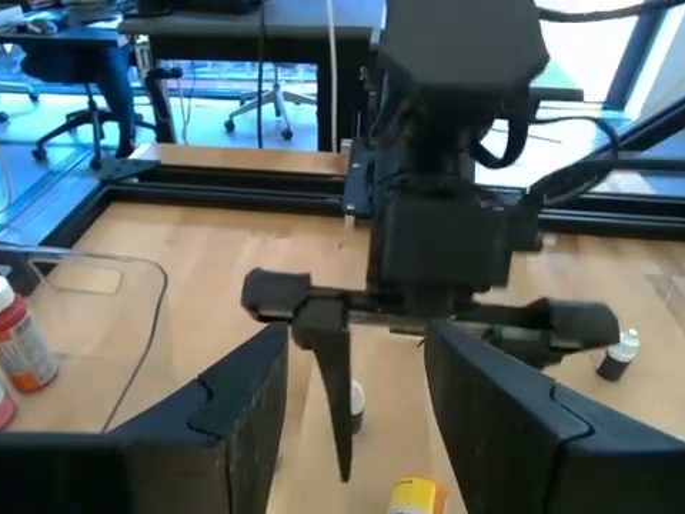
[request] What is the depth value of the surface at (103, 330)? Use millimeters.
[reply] Somewhere near 401 millimeters.
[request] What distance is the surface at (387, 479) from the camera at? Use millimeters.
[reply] Roughly 315 millimeters.
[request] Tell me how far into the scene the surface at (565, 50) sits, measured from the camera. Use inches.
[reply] That's 111 inches.
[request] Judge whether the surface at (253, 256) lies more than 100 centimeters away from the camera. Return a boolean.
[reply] False
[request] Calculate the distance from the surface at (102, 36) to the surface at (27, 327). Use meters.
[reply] Roughly 1.51 meters in a straight line.
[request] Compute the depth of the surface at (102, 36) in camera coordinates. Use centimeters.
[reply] 148 centimeters, roughly.
